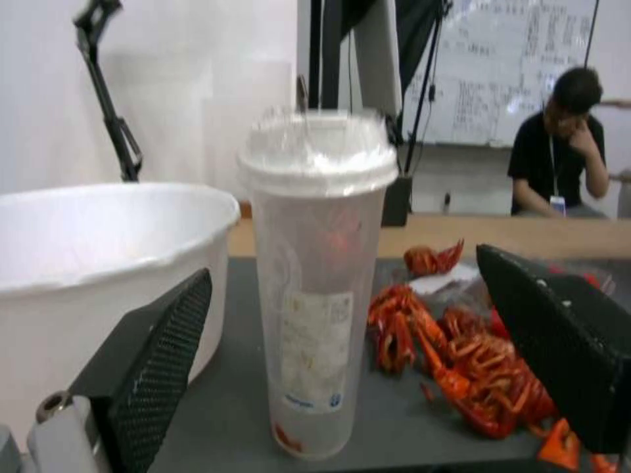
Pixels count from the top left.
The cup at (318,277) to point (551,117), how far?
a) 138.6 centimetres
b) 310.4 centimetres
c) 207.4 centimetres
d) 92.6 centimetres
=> c
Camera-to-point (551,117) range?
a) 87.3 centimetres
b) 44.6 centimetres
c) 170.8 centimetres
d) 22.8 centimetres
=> c
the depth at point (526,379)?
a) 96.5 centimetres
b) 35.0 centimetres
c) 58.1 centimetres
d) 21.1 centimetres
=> d
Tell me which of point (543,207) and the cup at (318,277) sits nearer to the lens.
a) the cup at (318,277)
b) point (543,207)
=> a
